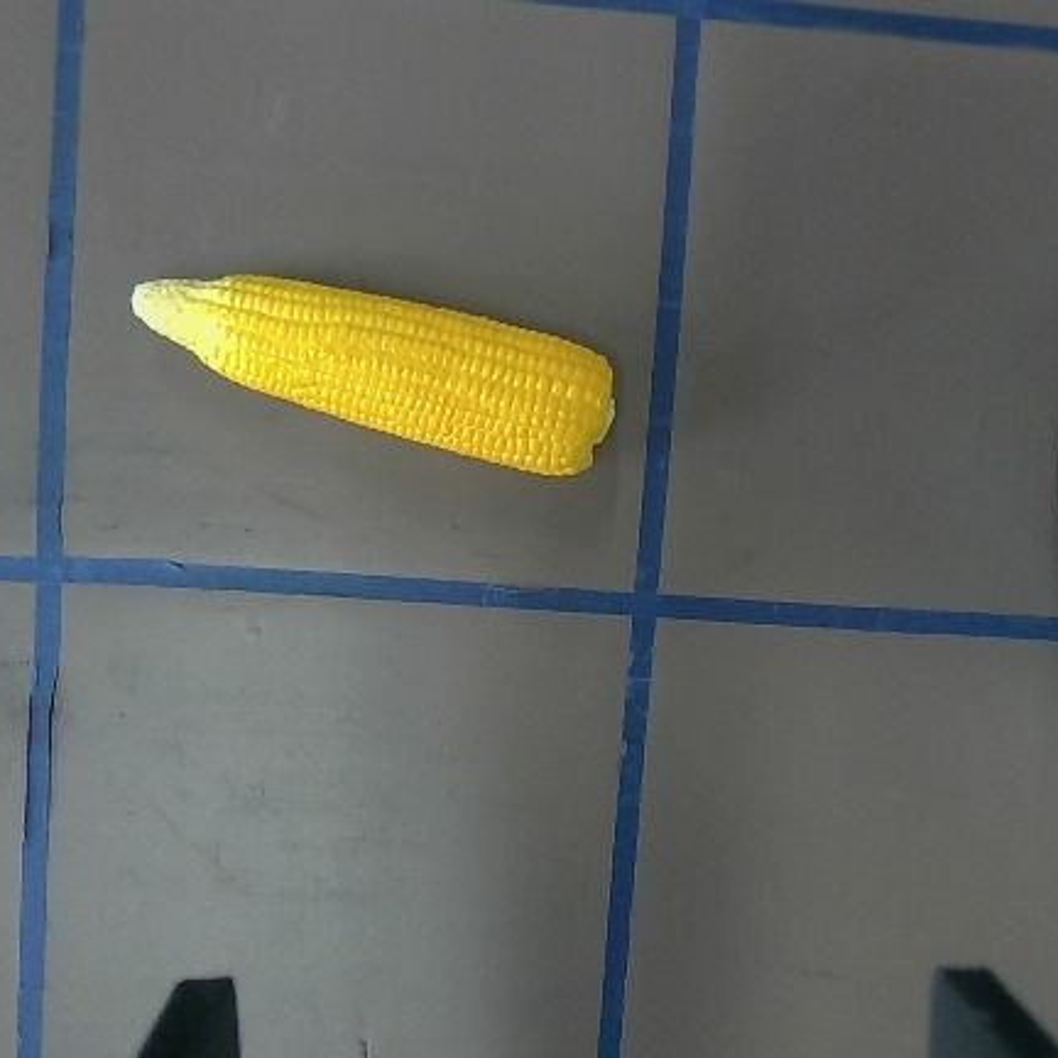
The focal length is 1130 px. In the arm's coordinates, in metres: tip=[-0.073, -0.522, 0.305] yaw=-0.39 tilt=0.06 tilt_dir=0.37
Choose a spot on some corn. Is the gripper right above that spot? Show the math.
Corn: at (471, 385)
Where the gripper would land: (487, 683)
Gap right in the image: about -0.006 m
Gap up in the image: about 0.114 m
Image right, in the arm's axes = (cos(yaw), sin(yaw)) = (cos(-0.39), sin(-0.39)) = (0.925, -0.380)
Image up, in the arm's axes = (-sin(yaw), cos(yaw)) = (0.380, 0.925)
Move = gap right * image right + gap up * image up = -0.006 * (0.925, -0.380) + 0.114 * (0.380, 0.925) = (0.038, 0.108) m
Goal = tip + move = (-0.073, -0.522) + (0.038, 0.108) = (-0.035, -0.414) m
Distance to move = sqrt(0.038^2 + 0.108^2) = 0.114 m
Lined up (within 0.02 m)? 0.114 >= 0.02, so no
